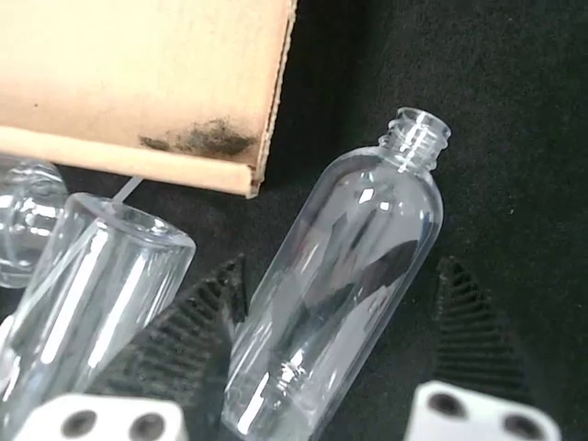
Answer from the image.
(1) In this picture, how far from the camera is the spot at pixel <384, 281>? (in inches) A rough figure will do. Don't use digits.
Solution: Five inches
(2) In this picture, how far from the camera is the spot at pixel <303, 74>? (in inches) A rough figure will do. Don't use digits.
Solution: Six inches
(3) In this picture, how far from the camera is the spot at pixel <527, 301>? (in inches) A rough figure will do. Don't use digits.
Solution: Six inches
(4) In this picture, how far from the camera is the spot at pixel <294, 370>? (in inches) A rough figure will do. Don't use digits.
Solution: Five inches
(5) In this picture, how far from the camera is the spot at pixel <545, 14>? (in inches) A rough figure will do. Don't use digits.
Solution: Six inches
